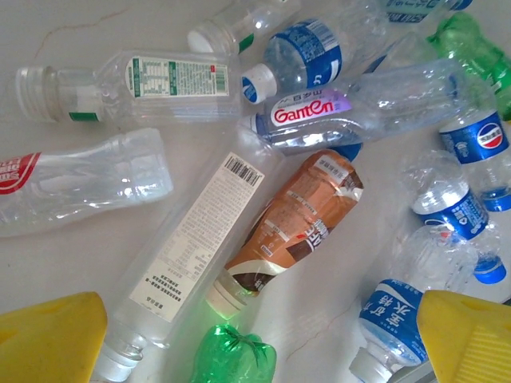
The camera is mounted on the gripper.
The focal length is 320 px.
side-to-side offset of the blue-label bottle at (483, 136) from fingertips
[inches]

9.4 inches to the right

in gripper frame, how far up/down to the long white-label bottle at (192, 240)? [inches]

2.2 inches down

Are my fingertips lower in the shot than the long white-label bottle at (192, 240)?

yes

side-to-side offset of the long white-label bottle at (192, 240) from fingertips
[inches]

1.9 inches to the left

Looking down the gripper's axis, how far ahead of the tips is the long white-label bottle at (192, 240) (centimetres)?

11.5 centimetres

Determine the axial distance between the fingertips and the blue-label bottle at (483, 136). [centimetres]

25.6 centimetres

